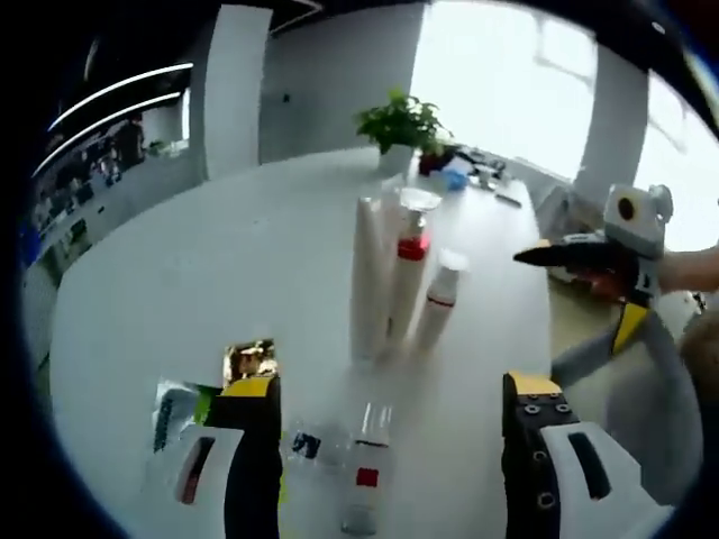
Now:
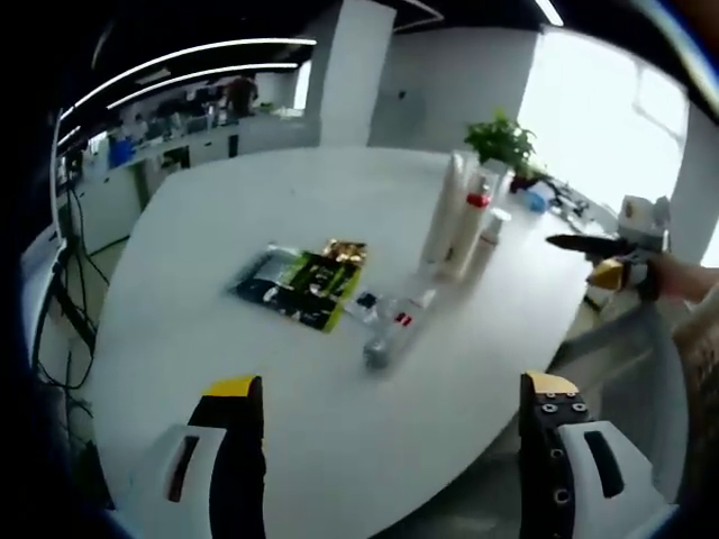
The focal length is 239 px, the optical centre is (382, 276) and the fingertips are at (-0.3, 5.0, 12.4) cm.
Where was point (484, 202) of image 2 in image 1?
[423, 248]
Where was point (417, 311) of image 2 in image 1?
[380, 454]
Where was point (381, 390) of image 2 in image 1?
out of view
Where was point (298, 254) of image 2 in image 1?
[195, 391]
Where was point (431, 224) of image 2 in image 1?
[354, 301]
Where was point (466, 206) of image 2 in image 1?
[399, 263]
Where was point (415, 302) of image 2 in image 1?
[373, 443]
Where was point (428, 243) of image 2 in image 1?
[357, 331]
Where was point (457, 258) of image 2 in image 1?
[401, 329]
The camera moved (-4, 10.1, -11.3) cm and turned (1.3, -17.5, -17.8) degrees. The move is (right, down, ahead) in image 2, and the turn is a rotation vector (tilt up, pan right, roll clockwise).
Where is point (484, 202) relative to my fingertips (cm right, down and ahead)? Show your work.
Same point in image 1: (423, 248)
Lens distortion: too large to triangulate
Depth by eye ≈ 29.2 cm
Right of the camera ≈ 13.9 cm
Down from the camera ≈ -10.0 cm
Offset = (right, down, depth) − fingertips = (13.9, -10.0, 29.2) − (-0.3, 5.0, 12.4) = (14.2, -15.0, 16.8) cm
Between the fingers? no
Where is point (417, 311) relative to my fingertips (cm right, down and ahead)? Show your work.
Same point in image 1: (380, 454)
Lens distortion: too large to triangulate
Depth by eye ≈ 25.4 cm
Right of the camera = (x − centre x) × depth ÷ focal length = (417 − 382) × 25.4 ÷ 239 = 3.7 cm
Down from the camera = (y − centre y) × depth ÷ focal length = (311 − 276) × 25.4 ÷ 239 = 3.7 cm
Offset = (right, down, depth) − fingertips = (3.7, 3.7, 25.4) − (-0.3, 5.0, 12.4) = (4.0, -1.3, 13.0) cm
Between the fingers? no
